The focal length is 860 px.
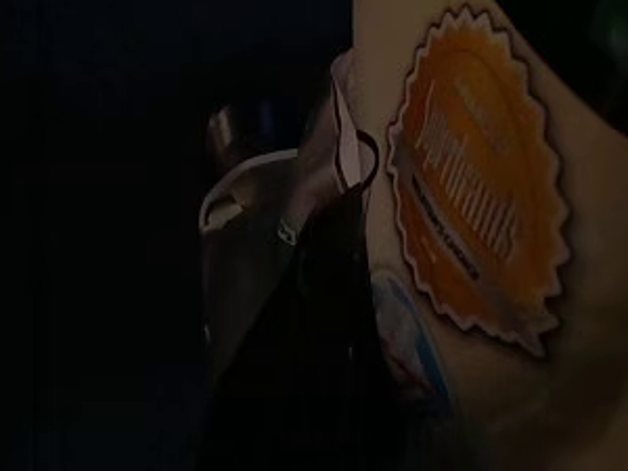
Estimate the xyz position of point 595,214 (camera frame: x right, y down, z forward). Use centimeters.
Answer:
(2.0, -0.1, 5.9)

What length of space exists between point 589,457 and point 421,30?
0.04 metres

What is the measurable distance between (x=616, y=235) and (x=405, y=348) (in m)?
0.02

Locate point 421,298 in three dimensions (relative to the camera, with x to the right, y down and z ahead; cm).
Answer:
(0.8, 0.5, 6.8)

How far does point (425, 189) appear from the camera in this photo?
0.216 feet

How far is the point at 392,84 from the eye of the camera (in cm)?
7.0

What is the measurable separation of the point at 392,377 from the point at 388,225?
13 millimetres

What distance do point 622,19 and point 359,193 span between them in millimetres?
32

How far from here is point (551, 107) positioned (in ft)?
0.20

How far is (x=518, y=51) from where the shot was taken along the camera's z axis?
60mm

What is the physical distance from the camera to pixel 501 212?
2.48 inches

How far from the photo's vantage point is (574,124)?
0.06 meters

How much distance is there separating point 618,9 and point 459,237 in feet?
0.07

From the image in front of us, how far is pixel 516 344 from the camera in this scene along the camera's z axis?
0.07m

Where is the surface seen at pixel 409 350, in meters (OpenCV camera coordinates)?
(0.008, 0.009, 0.071)

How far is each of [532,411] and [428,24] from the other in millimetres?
31

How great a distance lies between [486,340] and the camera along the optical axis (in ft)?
0.21

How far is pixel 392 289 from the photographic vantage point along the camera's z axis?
0.07m
